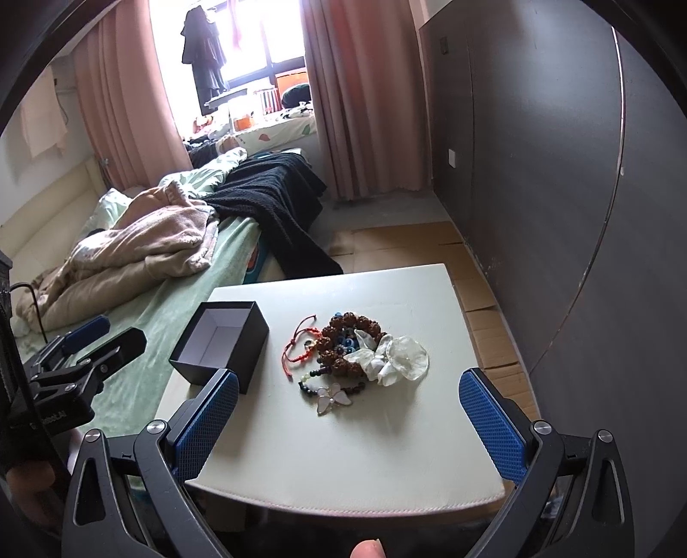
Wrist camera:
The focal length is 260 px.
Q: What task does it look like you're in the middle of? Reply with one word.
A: Tidying
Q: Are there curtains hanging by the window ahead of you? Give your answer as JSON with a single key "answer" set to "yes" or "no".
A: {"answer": "yes"}
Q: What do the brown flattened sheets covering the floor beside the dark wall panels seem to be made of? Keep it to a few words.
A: Corrugated cardboard
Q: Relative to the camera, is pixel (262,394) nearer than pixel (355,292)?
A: yes
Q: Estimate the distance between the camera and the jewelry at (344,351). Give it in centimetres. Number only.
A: 30.2
